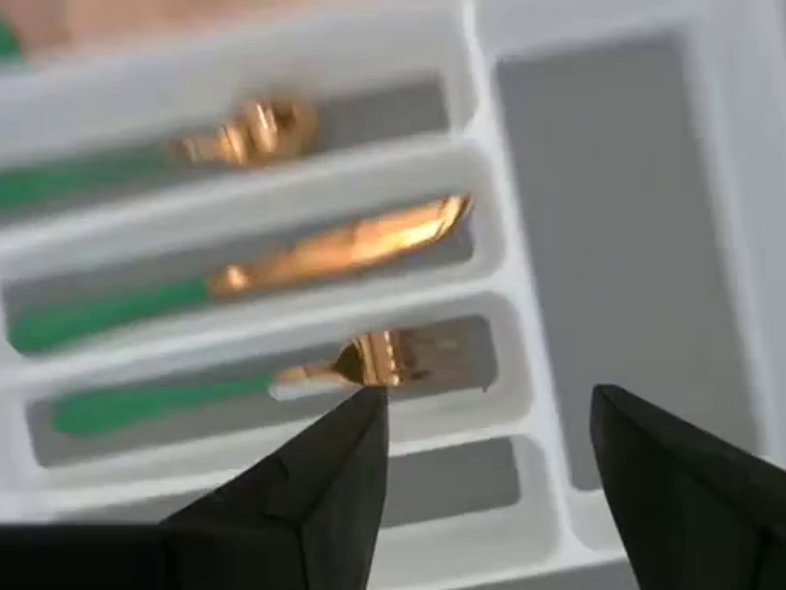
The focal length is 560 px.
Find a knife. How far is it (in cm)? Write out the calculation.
Location: (349, 242)
Edges: (8, 337), (462, 218)
Span in pixels = √((462 - 8)² + (337 - 218)²) = 469 px
True span ≈ 22.8 cm
Depth = focal length · true span / span in pixels = 560 · 22.8 / 469 = 27.2 cm
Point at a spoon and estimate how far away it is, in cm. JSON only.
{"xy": [254, 128], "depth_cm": 24.9}
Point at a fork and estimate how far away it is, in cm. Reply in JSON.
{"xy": [381, 359], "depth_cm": 26.4}
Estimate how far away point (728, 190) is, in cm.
26.1
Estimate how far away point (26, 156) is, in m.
0.27
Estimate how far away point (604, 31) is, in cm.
25.6
